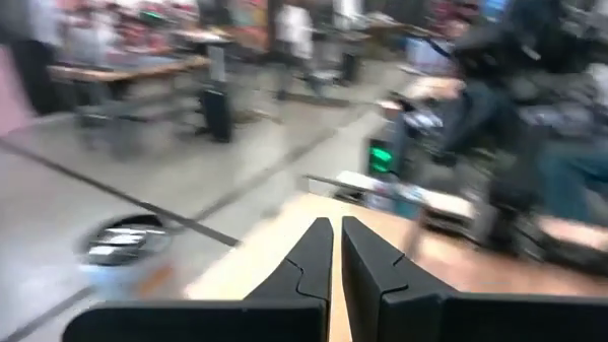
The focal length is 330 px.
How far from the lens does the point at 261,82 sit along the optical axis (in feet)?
17.655

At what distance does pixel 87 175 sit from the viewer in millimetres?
2883

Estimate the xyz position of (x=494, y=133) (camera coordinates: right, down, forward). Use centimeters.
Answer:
(18.0, -3.5, 30.9)

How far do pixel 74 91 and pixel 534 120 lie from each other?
3.831m

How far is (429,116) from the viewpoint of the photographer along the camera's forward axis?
0.378 metres

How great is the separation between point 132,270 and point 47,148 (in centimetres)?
417.1

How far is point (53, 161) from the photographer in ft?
10.342

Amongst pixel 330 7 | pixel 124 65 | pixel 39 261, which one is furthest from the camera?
pixel 330 7

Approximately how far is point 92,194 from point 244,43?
3.364 m

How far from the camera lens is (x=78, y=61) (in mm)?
3029

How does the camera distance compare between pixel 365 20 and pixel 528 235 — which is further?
pixel 365 20

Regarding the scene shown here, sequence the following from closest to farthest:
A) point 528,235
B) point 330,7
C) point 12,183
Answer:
point 528,235 → point 12,183 → point 330,7

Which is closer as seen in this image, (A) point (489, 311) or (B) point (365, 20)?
(A) point (489, 311)

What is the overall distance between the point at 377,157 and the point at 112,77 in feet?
7.682

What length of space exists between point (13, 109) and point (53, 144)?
79.9cm

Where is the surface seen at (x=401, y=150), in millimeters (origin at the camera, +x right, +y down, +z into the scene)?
(592, -123, 2006)

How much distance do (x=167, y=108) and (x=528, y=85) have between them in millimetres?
3999

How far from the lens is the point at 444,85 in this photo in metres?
1.985

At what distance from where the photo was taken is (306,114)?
14.691 feet

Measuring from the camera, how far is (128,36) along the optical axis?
3.131 m

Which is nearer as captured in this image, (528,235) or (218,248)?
(528,235)

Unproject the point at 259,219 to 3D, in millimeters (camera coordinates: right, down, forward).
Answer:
(-311, 339, 2285)

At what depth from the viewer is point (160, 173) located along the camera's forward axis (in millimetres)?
2922
